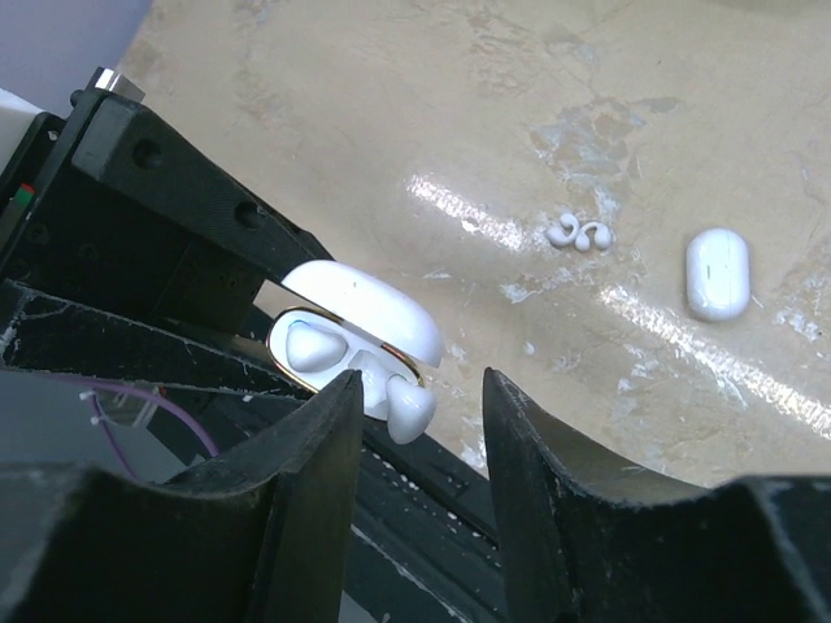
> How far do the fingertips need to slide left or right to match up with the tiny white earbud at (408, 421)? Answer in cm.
0.3 cm to the left.
